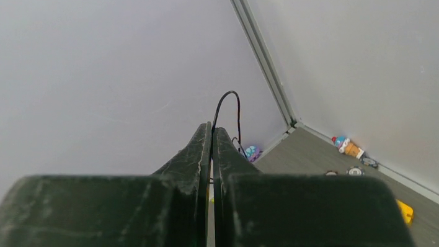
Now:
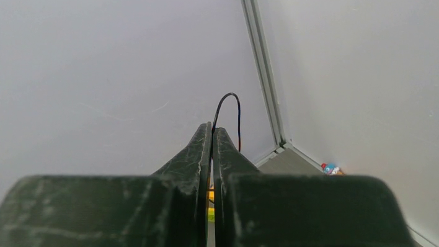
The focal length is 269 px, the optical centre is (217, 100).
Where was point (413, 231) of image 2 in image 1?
[431, 192]
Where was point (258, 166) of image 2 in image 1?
[271, 149]
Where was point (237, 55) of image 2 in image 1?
[231, 44]
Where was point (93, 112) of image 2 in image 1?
[102, 120]
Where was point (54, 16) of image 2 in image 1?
[50, 37]
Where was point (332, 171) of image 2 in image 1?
[342, 144]
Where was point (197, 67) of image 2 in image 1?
[193, 62]
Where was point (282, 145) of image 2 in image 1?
[293, 125]
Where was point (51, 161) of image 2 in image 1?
[72, 170]
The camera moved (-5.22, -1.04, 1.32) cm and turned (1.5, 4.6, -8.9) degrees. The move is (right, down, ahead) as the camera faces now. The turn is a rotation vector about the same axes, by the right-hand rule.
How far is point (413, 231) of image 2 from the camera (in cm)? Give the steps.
Match in image 1: (431, 192)
Lens distortion: small
Corrected for the turn = (431, 192) rotated by (-1.5, -4.6, 8.9) degrees = (384, 224)
Disparity in x = 384 - 413 = -29 px
Pixels from centre = 384 - 217 = 167 px
Depth = (focal length * move right - pixels from centre * move ahead) / disparity = (269 * (-5.22) - 167 * 1.32) / (-29) = (-1404.18 - 220.44) / (-29) = -1624.62 / (-29) = 56.0 cm
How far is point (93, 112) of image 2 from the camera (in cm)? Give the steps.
Match in image 1: (102, 120)
Lens distortion: small
Corrected for the turn = (102, 120) rotated by (-1.5, -4.6, 8.9) degrees = (73, 107)
Disparity in x = 73 - 93 = -20 px
Pixels from centre = 73 - 217 = -144 px
Depth = (focal length * move right - pixels from centre * move ahead) / disparity = (269 * (-5.22) - (-144) * 1.32) / (-20) = (-1404.18 - (-190.08)) / (-20) = -1214.1 / (-20) = 60.7 cm
